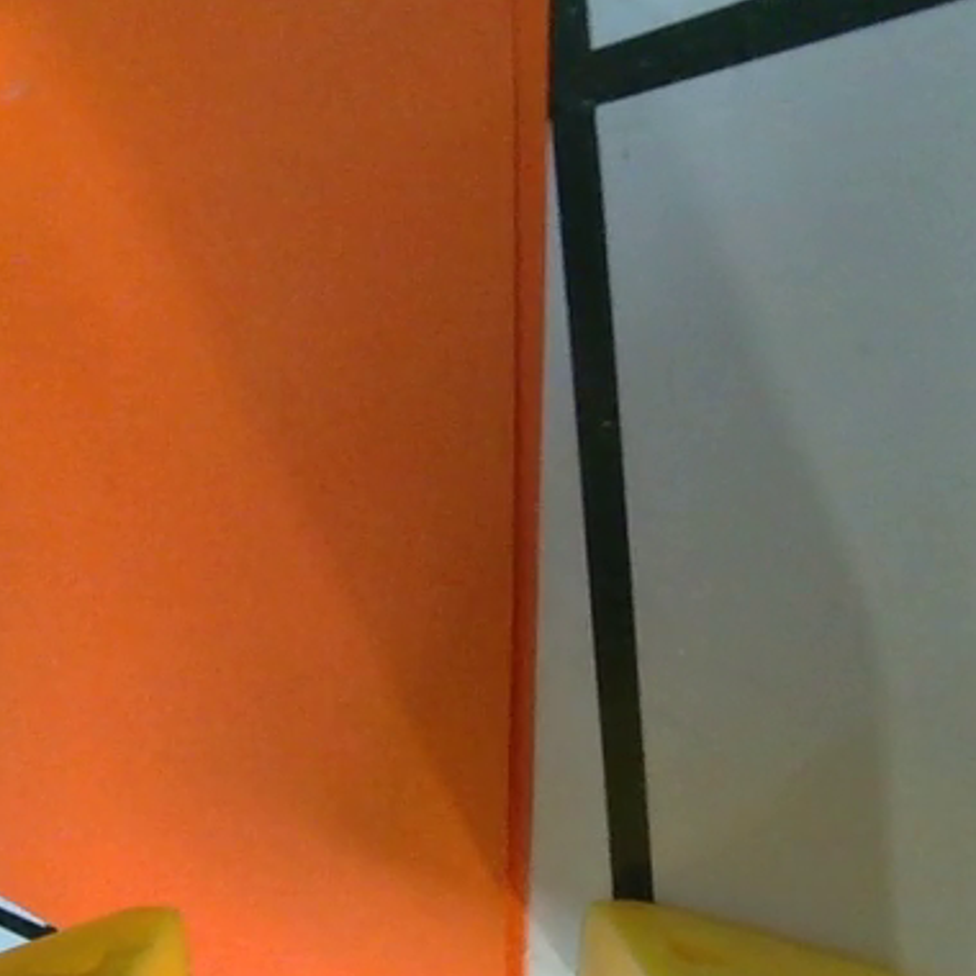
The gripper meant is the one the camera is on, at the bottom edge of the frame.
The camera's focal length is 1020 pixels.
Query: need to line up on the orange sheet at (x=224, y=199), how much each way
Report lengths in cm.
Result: left: 1.6 cm, up: 6.2 cm
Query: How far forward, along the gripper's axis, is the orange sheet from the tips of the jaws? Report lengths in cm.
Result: about 4.0 cm
